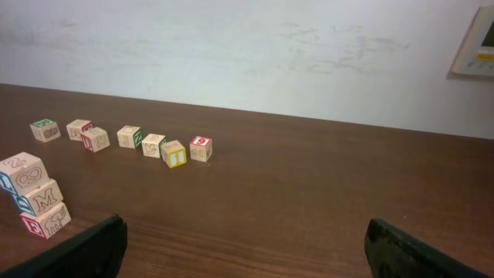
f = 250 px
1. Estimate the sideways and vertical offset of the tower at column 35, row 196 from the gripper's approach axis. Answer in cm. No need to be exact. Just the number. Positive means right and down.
[-22, 9]
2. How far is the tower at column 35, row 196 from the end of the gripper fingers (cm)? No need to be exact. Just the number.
28
